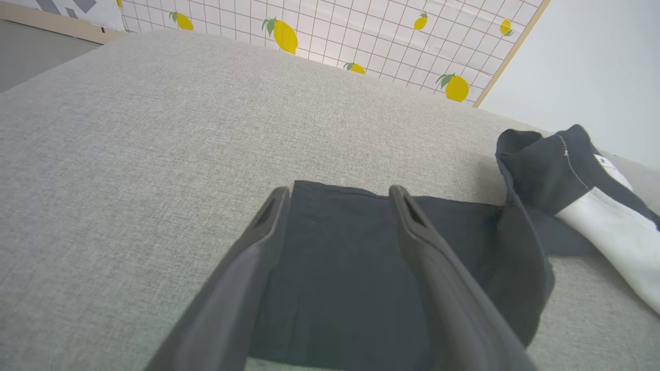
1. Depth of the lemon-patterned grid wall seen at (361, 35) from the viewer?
74.0 centimeters.
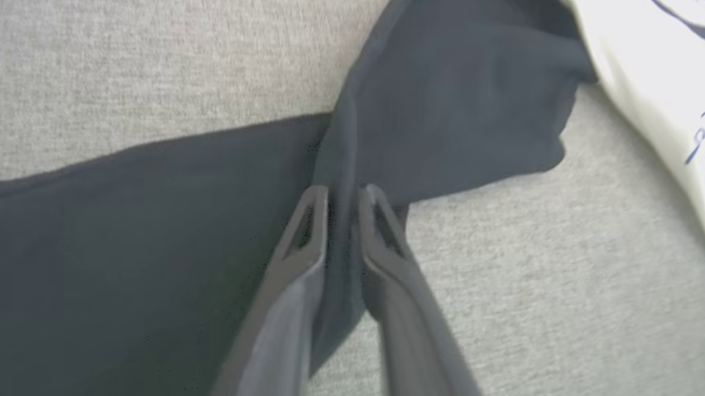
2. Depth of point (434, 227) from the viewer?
15.2 centimeters.
